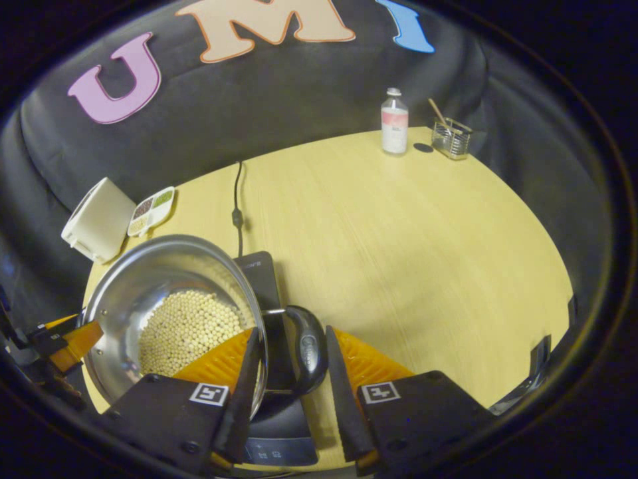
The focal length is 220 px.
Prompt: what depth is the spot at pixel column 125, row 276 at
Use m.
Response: Close to 0.179 m.

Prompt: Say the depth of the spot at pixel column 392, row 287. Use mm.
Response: It's 278 mm away.

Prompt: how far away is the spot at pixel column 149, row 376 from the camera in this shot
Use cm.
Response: Depth: 5.0 cm.

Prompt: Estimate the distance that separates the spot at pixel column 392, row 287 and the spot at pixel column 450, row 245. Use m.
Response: I'd say 0.138 m.

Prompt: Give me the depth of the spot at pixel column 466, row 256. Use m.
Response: 0.292 m, roughly.

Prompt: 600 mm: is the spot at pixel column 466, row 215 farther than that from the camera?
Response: no

